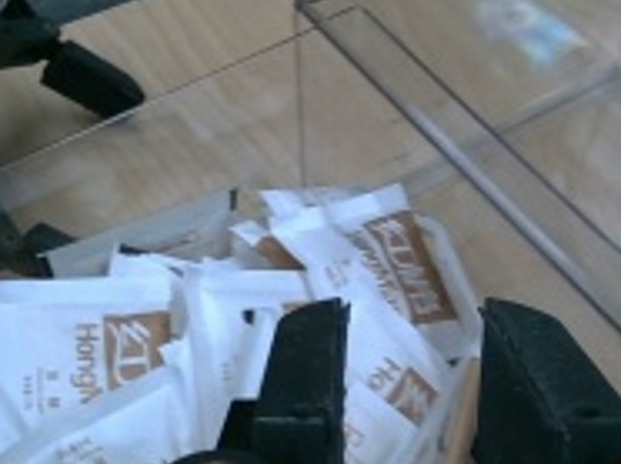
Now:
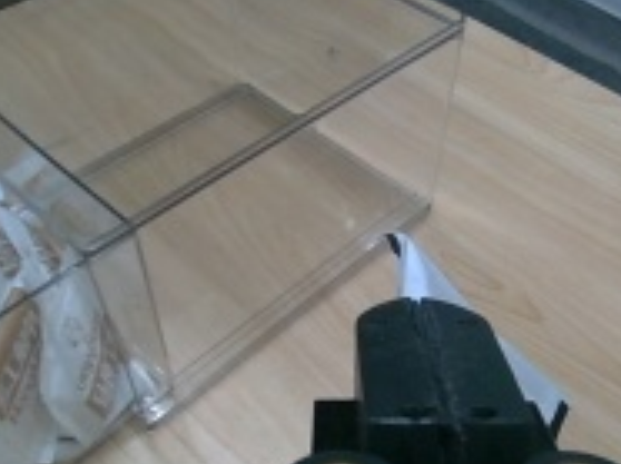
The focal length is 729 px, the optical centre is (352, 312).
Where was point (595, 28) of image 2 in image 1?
out of view
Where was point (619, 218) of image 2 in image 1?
out of view
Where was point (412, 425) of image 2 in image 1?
on the gripper
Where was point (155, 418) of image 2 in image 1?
out of view
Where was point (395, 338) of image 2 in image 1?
on the gripper
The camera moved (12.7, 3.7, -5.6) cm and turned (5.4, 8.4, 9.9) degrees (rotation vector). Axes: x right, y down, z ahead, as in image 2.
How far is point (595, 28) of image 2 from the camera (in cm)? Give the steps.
In image 1: out of view, so can't triangulate
Depth ≈ 157.4 cm
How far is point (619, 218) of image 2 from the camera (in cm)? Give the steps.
In image 1: out of view, so can't triangulate
Depth ≈ 39.3 cm
